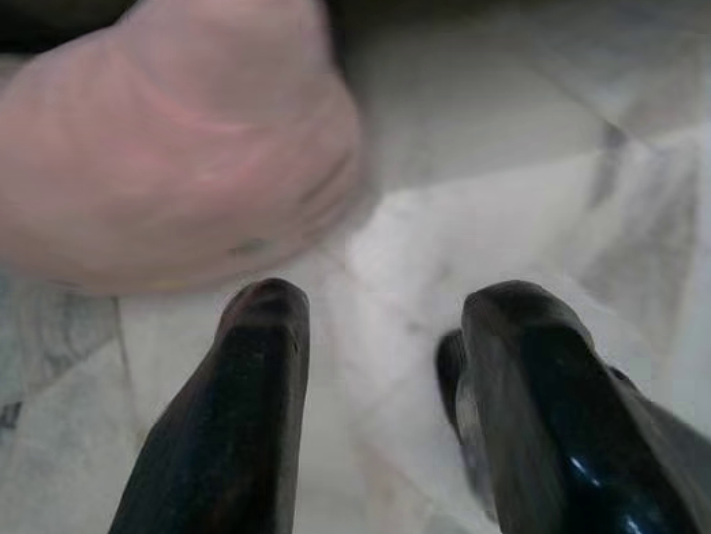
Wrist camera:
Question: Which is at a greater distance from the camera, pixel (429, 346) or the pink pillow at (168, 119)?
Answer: Pixel (429, 346)

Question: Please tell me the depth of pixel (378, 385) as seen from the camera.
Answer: 0.640 metres

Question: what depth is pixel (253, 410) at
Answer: 0.061 metres

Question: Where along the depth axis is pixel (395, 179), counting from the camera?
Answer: 0.666 metres

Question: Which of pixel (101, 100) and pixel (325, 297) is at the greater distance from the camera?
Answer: Pixel (325, 297)

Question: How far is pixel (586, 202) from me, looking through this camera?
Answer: 0.629 metres

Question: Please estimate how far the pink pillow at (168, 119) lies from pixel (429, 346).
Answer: 0.387 metres

